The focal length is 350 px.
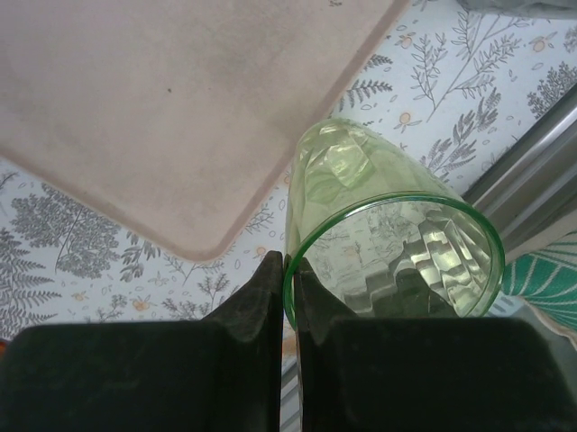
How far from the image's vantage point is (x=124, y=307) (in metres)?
0.385

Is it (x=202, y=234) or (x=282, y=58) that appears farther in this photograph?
(x=202, y=234)

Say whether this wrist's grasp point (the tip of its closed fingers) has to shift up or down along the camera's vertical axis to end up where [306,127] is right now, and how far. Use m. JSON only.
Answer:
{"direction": "up", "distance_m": 0.092}

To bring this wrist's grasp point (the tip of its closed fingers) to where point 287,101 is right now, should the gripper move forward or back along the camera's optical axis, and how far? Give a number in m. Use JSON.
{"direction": "forward", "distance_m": 0.132}

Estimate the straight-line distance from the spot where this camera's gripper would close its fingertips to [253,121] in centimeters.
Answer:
17.2

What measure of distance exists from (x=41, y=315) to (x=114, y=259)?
127 mm

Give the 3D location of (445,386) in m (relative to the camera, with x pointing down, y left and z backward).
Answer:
(0.015, -0.014, -0.030)

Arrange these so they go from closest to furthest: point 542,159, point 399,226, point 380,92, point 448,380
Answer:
point 448,380, point 399,226, point 380,92, point 542,159

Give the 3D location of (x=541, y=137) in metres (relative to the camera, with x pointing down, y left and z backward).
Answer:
(-0.066, -0.214, -0.291)

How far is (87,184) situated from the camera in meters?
0.318

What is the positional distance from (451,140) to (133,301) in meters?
0.352

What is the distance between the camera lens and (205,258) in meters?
0.347

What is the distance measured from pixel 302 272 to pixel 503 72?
0.849 feet

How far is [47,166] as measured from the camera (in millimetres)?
311

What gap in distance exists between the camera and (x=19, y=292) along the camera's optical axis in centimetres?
37.9

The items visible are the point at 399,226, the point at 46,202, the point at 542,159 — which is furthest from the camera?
the point at 46,202

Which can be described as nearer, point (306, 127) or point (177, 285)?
point (306, 127)

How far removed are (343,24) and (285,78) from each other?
5.7 cm

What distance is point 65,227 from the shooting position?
1.123ft

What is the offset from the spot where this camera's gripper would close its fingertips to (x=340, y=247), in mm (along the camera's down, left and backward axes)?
(-4, -25, -21)

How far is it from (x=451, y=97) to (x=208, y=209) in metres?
0.226

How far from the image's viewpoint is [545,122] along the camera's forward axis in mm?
286

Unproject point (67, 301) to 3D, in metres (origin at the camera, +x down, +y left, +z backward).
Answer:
(0.092, 0.238, -0.383)

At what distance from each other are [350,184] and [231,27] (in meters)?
0.183

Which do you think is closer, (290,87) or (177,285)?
(290,87)

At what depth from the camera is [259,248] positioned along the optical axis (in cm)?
34.7

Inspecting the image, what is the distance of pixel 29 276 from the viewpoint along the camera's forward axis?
370 mm
